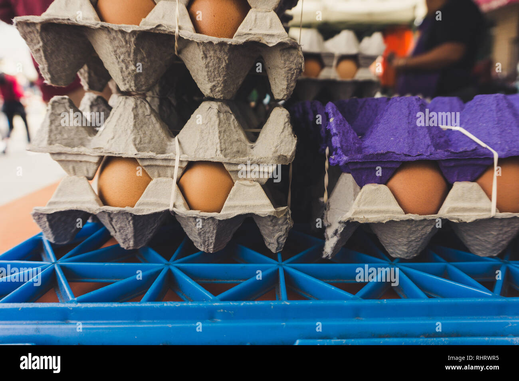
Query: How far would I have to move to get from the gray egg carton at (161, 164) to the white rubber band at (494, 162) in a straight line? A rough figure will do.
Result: 25 centimeters.
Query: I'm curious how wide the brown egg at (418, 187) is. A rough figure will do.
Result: 4 centimeters.
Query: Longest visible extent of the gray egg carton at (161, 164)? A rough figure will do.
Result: 20 centimeters.
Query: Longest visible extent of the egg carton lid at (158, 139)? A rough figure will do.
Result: 19 centimeters.
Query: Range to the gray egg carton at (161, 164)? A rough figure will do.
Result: 26 centimeters.
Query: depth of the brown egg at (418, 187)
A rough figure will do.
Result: 26 centimeters.
